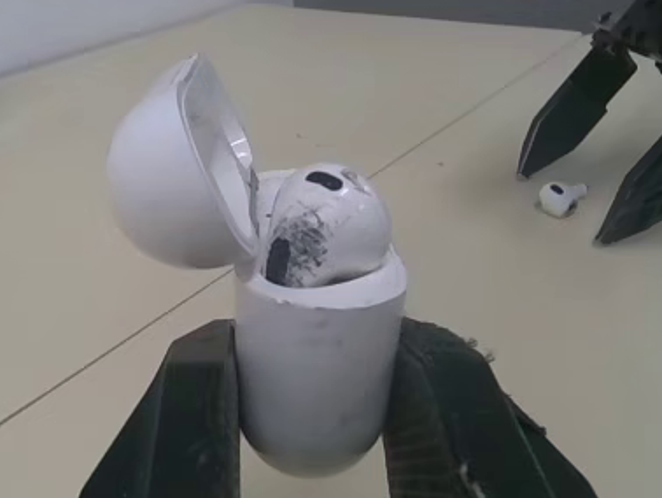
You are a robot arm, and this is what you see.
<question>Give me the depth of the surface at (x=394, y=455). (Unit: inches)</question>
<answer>Maybe 3.2 inches.</answer>
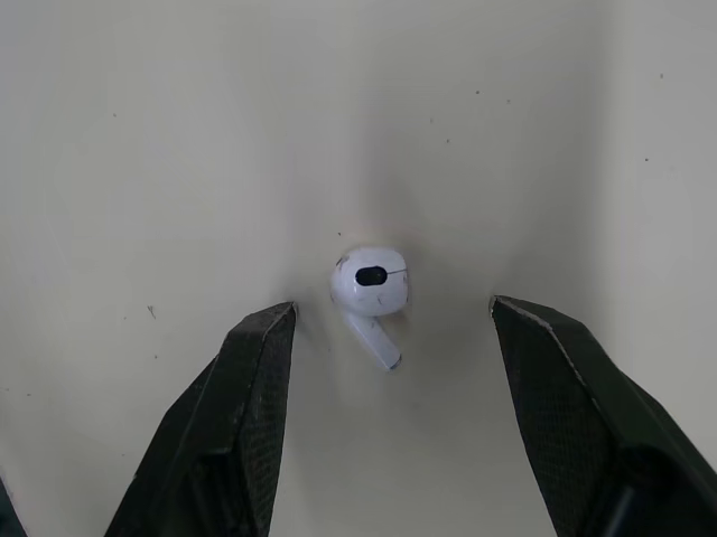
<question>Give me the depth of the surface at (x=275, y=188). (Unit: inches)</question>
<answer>Maybe 4.0 inches.</answer>
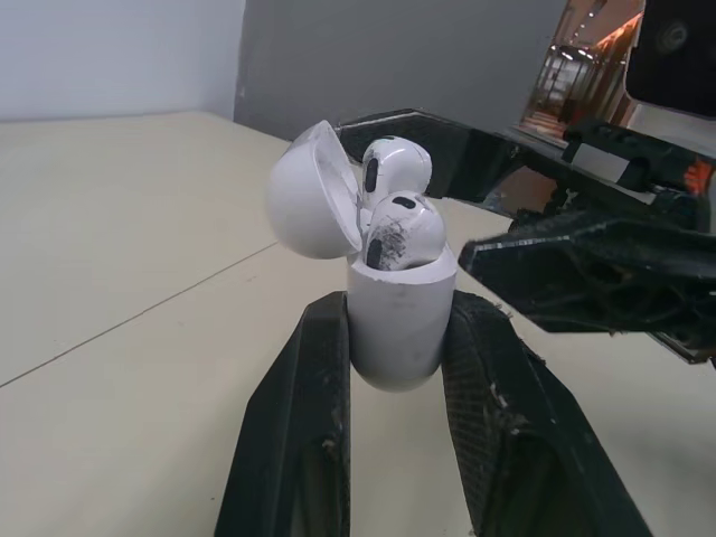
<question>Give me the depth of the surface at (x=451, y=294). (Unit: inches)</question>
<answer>Maybe 3.1 inches.</answer>
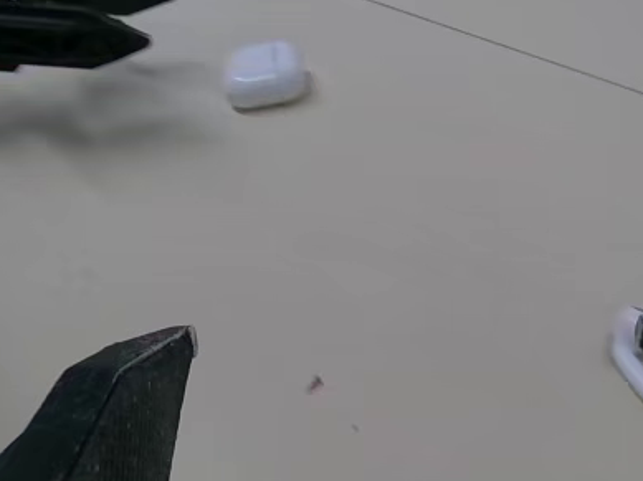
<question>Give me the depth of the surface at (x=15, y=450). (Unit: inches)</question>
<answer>Maybe 2.6 inches.</answer>
